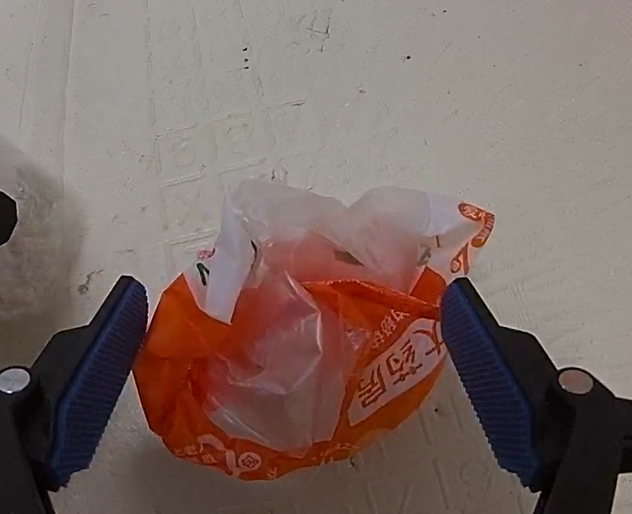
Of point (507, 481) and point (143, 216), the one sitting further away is point (143, 216).
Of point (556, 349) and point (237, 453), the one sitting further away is point (556, 349).
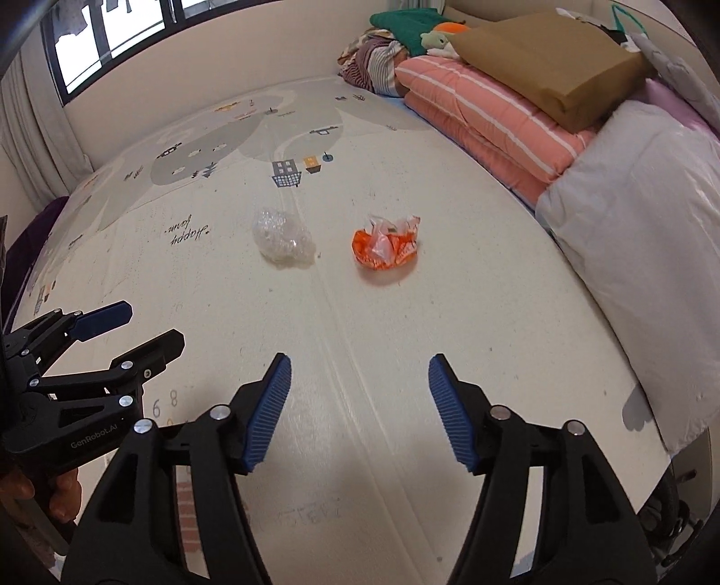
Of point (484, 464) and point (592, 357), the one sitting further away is point (592, 357).
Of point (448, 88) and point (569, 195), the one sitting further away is point (448, 88).
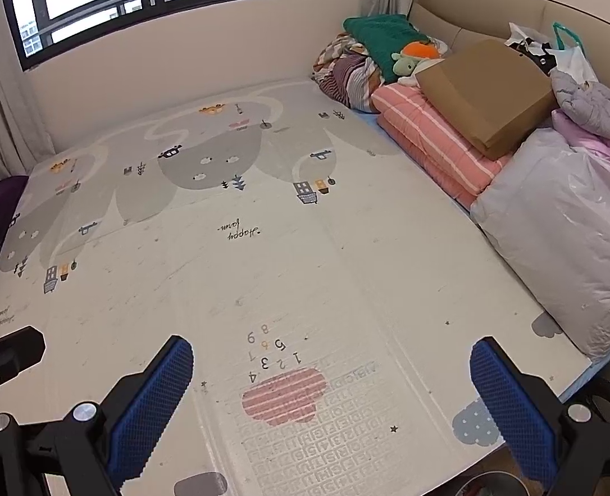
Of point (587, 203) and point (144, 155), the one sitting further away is point (144, 155).
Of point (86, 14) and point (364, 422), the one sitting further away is point (86, 14).
